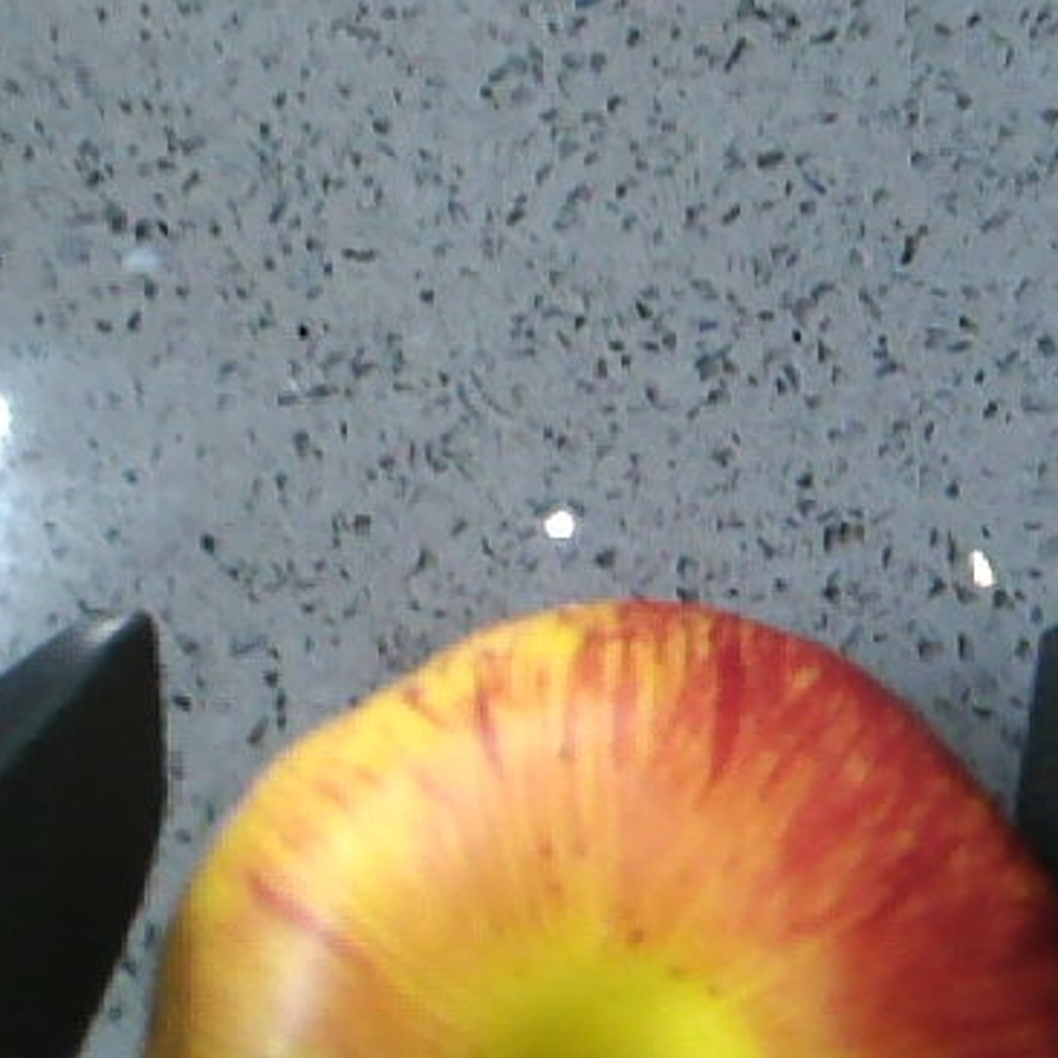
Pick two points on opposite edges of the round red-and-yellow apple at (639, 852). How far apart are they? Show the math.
Real size ~ 5.7 cm
Edge pixels: (209, 852), (1024, 852)
Size in the image = 1024 - 209 = 815 px
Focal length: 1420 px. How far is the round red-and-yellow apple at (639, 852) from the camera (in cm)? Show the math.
Distance = focal length * real size / size in the image = 1420 * 5.7 / 815 = 9.9 cm
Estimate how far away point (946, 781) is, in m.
0.098
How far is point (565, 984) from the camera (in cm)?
9.0
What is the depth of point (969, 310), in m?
0.174
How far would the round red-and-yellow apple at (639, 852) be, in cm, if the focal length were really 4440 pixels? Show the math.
Distance = focal length * real size / size in the image = 4440 * 5.7 / 815 = 31.1 cm
